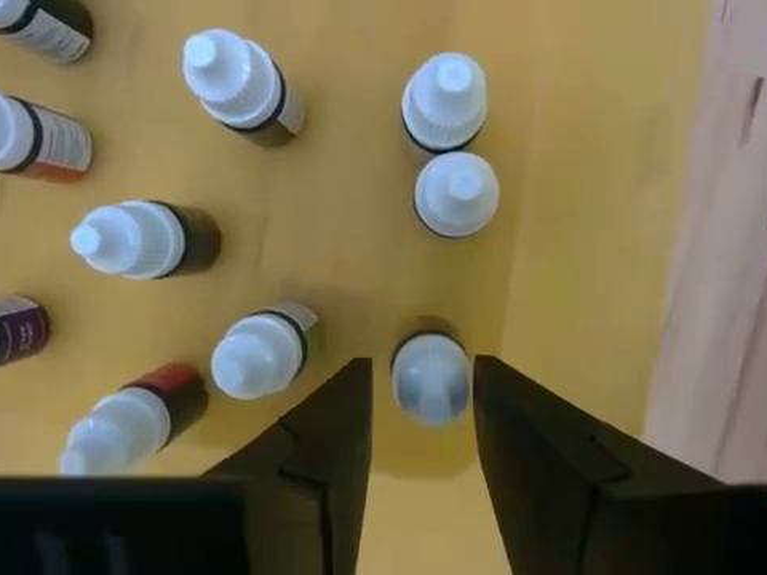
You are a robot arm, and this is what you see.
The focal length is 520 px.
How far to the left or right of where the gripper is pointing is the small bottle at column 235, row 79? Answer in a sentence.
It comes to 40 mm left.

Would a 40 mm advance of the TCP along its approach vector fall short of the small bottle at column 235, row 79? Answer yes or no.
No.

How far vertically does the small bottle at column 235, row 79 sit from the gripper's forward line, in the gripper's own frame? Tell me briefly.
A correction of 60 mm up.

